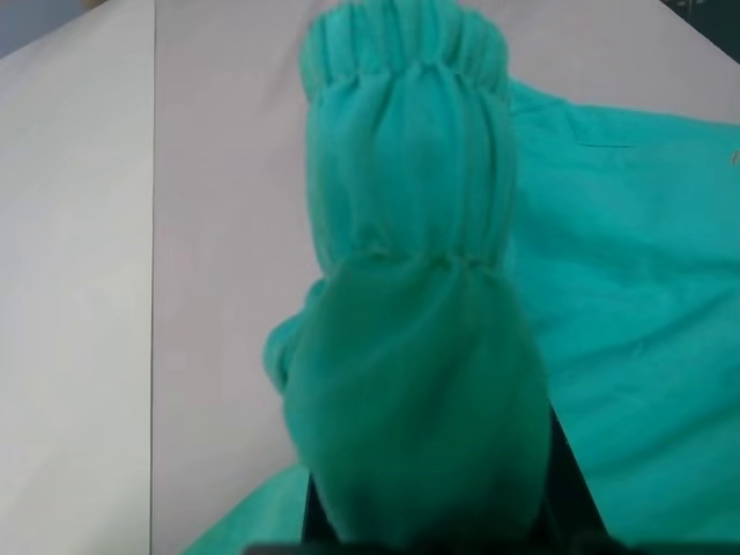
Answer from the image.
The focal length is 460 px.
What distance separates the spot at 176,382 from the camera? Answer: The camera is 26.9 centimetres from the spot at 176,382.
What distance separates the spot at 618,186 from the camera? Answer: The camera is 22.6 centimetres from the spot at 618,186.
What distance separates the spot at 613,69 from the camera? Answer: The camera is 26.5 centimetres from the spot at 613,69.
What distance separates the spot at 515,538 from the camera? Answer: The camera is 6.6 centimetres from the spot at 515,538.
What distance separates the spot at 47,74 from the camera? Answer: The camera is 53.0 centimetres from the spot at 47,74.
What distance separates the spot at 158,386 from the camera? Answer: The camera is 27.2 centimetres from the spot at 158,386.
